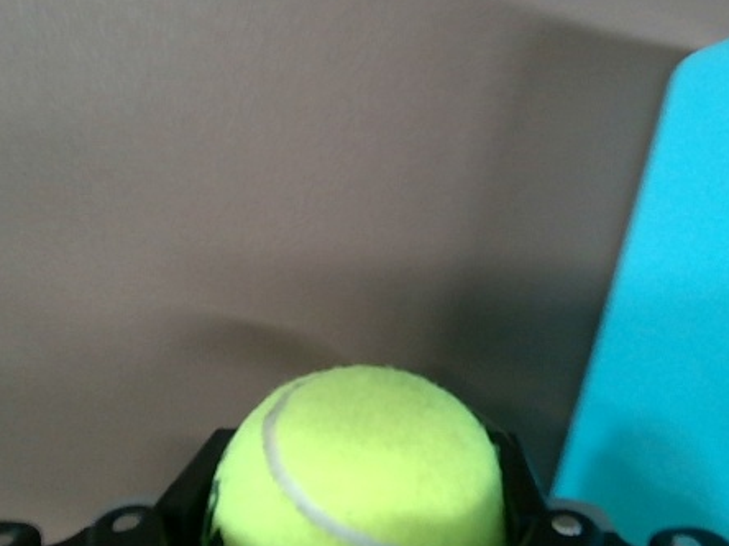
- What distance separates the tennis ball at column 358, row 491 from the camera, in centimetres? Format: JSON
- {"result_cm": 12.0}
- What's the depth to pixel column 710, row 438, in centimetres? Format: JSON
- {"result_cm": 13.3}
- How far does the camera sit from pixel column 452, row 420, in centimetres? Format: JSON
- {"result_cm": 13.7}
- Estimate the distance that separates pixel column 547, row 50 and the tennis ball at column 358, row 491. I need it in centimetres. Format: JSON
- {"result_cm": 12.7}
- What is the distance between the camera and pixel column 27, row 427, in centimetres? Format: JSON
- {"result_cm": 17.1}
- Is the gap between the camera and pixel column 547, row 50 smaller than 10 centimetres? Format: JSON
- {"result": false}
